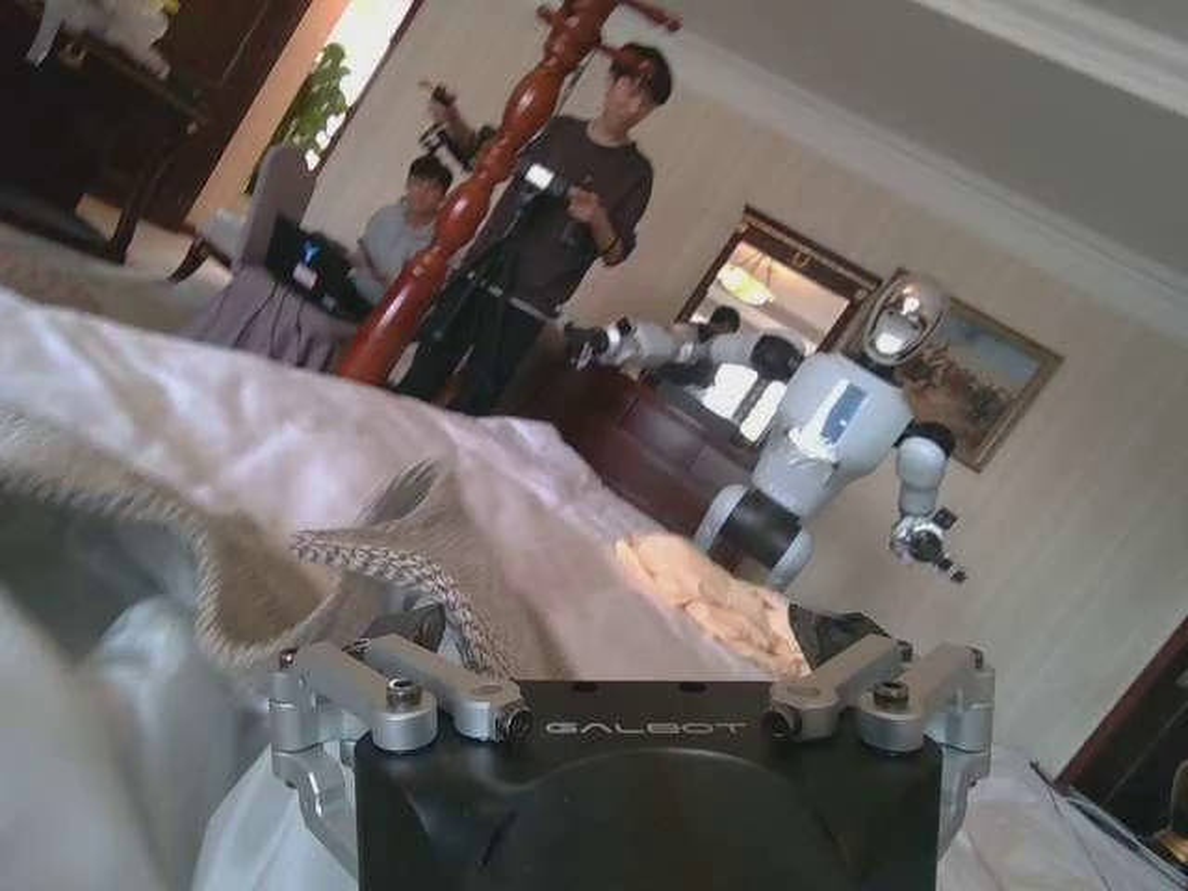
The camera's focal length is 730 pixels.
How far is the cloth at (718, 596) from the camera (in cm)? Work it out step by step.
Real size ~ 9.0 cm
Opposite edges: (701, 624), (732, 575)
Size in pixels = sqrt((732 - 701)**2 + (624 - 575)**2) = 58 px
Depth = focal length * real size / size in pixels = 730 * 9.0 / 58 = 113.3 cm
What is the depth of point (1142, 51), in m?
2.253
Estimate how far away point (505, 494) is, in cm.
100.8
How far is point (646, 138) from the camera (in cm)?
379.4
